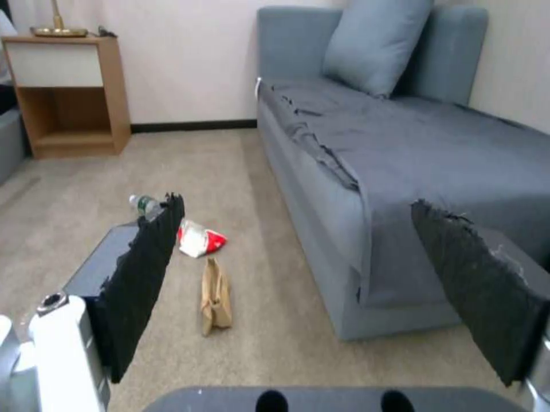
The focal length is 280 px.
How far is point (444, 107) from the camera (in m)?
1.09
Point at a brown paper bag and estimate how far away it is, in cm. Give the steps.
Position in the image: (216, 313)
Edges: (212, 258), (217, 326)
Apparent size = √((217 − 212)² + (326 − 258)²) = 68 px
Actual size ≈ 17.1 cm
Distance from the camera = focal length × actual size ÷ apparent size = 280 × 17.1 ÷ 68 = 70.4 cm
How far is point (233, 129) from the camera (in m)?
1.93
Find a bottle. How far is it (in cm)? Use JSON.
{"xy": [138, 202], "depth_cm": 107.2}
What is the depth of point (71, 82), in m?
1.35
